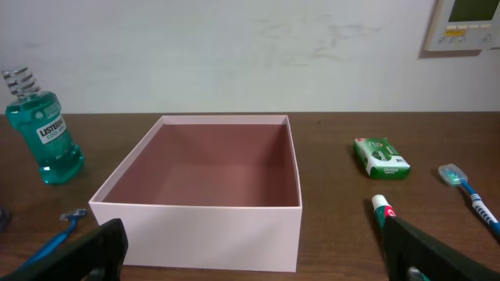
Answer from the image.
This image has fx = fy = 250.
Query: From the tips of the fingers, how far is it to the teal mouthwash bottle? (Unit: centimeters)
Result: 40.6 cm
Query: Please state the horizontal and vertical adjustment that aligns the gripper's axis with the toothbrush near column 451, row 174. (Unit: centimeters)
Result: 30.0 cm right and 13.0 cm down
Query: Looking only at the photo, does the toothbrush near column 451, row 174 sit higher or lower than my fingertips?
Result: higher
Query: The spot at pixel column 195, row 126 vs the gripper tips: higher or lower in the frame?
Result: higher
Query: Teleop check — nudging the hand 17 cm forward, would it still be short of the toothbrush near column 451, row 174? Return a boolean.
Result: true
